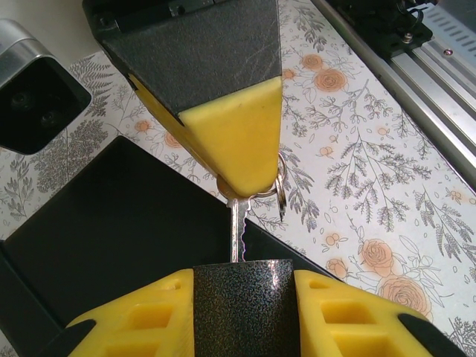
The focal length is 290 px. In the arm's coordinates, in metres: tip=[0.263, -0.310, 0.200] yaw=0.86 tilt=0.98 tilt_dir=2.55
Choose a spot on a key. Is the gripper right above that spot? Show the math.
Key: at (240, 204)
Spot straight below the gripper: (246, 284)
Error right in the picture ≈ -0.001 m
Error up in the picture ≈ 0.027 m
Picture right, in the arm's axes = (cos(yaw), sin(yaw)) = (cos(0.86), sin(0.86)) = (0.652, 0.758)
Picture up, in the arm's axes = (-sin(yaw), cos(yaw)) = (-0.758, 0.652)
Move = error right × picture right + error up × picture up = -0.001 × (0.652, 0.758) + 0.027 × (-0.758, 0.652) = (-0.021, 0.017) m
New position = tip + move = (0.263, -0.310) + (-0.021, 0.017) = (0.242, -0.293) m
Distance to move = √((-0.021)² + 0.017²) = 0.027 m
Lined up (within 0.02 m)? 0.027 ≥ 0.02, so no
